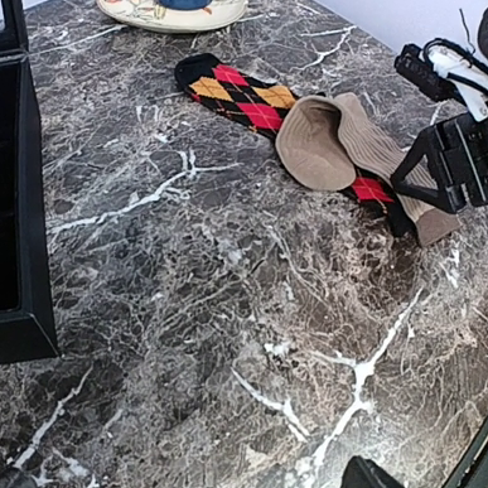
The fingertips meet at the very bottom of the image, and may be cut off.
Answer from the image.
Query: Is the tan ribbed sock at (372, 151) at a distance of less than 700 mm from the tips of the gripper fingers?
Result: yes
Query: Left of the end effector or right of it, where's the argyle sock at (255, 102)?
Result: right
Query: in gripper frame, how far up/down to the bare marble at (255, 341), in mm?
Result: 91 mm down
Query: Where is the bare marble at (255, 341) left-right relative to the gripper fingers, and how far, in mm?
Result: 51 mm to the right
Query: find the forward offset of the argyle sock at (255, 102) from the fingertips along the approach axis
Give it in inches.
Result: 15.1 in
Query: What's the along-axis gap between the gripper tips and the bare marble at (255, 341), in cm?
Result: 19.3 cm
